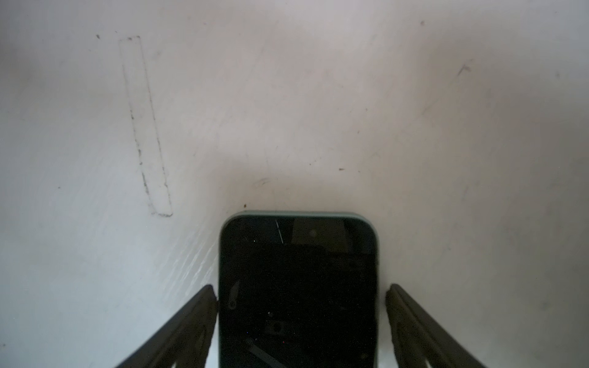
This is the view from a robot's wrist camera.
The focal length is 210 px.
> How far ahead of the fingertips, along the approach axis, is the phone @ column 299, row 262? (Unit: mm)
7 millimetres
